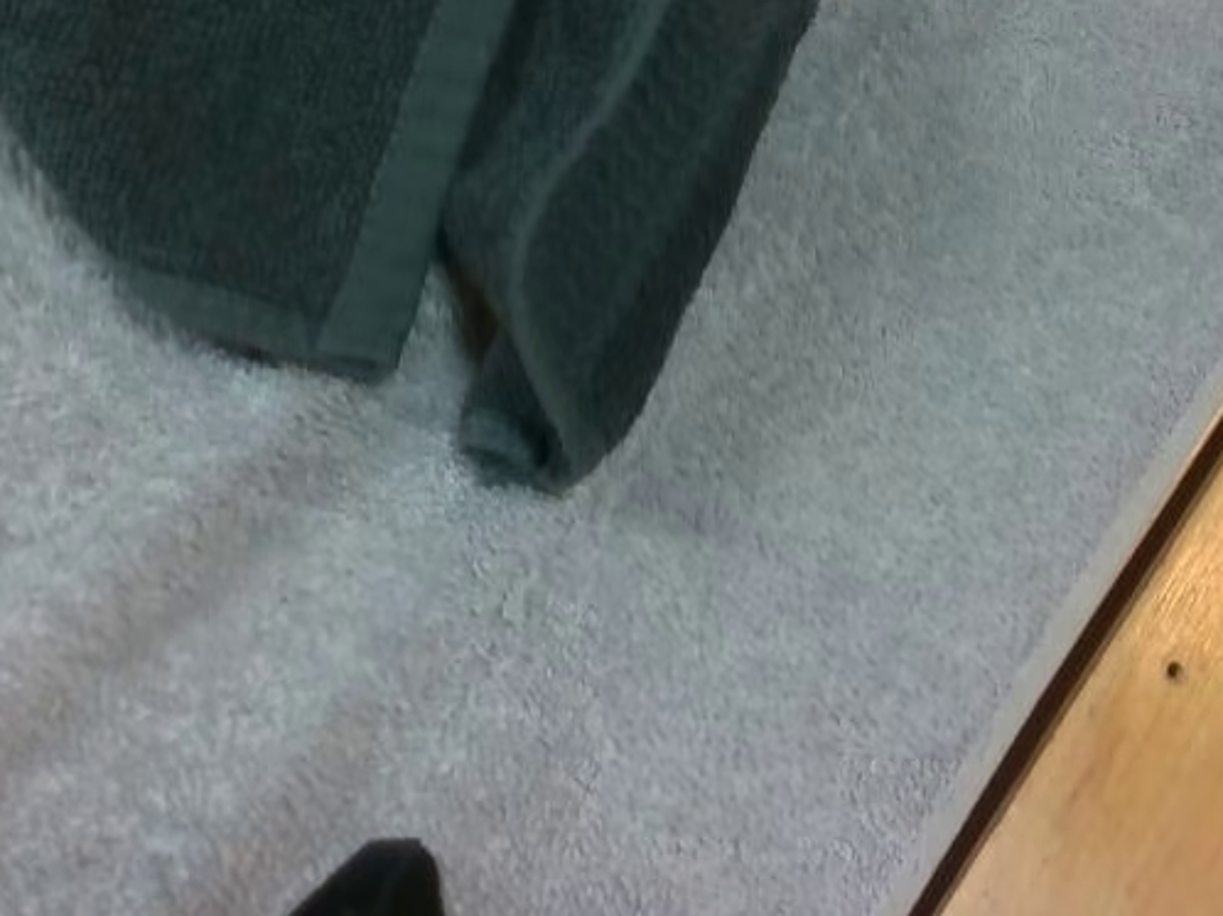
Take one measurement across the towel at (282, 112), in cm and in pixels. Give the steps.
True size ≈ 14.5 cm
Edge pixels: (8, 112), (767, 112)
Size in the image = 767 − 8 = 759 px
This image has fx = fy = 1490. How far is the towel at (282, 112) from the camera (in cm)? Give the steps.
Distance from the camera = focal length × true size / size in the image = 1490 × 14.5 / 759 = 28.5 cm
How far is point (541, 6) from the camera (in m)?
0.303
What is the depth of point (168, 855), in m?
0.254
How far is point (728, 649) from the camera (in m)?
0.294
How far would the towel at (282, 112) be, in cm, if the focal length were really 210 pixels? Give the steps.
Distance from the camera = focal length × true size / size in the image = 210 × 14.5 / 759 = 4.0 cm
